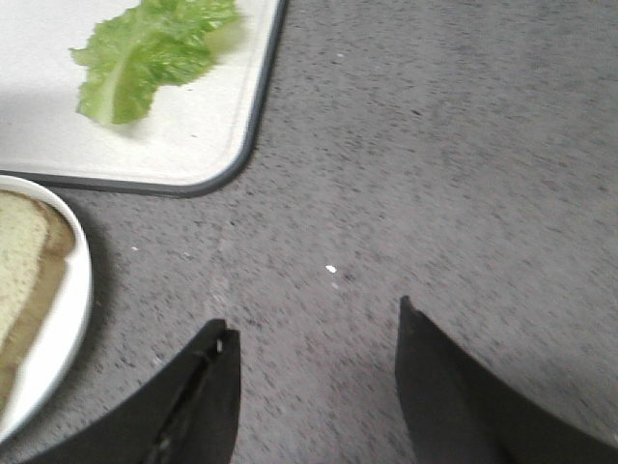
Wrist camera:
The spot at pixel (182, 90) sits 363 mm from the camera.
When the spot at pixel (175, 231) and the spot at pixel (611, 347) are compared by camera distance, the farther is the spot at pixel (175, 231).
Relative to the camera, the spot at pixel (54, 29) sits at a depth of 413 mm.
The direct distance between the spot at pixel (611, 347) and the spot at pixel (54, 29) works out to 470 mm.
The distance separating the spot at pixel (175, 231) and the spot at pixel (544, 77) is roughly 279 mm.
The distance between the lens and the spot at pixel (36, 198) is 302 mm.
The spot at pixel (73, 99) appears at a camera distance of 370 mm.
